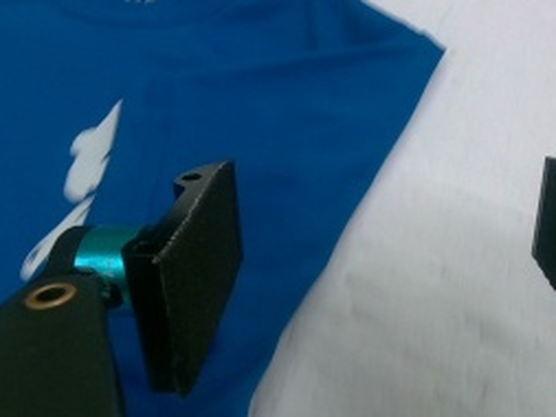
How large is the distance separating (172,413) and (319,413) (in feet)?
0.12

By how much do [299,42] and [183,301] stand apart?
0.442ft

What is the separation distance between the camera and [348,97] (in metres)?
0.16

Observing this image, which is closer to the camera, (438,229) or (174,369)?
(174,369)

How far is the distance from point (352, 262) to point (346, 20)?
3.76 inches

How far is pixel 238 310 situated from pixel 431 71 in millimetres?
104

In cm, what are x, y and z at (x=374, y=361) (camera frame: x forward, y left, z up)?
(12.3, -2.5, -4.0)

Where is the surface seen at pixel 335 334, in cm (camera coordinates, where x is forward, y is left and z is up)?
(12.8, -1.6, -3.4)

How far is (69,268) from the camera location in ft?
0.25

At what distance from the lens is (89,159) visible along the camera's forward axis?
7.02 inches

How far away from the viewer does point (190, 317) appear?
7.9 cm

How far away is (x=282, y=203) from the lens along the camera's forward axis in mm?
149

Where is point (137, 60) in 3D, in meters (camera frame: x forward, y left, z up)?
(0.201, 0.056, 0.060)

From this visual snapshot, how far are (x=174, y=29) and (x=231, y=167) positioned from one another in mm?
122

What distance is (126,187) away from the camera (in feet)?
0.55

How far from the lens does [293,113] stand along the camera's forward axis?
0.17 metres

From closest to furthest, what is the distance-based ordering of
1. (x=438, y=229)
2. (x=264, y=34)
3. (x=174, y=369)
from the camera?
(x=174, y=369) < (x=438, y=229) < (x=264, y=34)

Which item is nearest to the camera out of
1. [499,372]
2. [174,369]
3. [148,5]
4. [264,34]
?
[174,369]

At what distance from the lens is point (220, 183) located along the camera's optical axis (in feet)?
0.32

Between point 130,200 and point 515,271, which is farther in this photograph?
point 130,200

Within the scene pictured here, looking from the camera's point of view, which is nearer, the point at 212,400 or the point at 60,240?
the point at 60,240

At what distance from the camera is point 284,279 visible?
0.436 ft

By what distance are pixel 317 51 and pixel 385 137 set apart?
4.6 centimetres
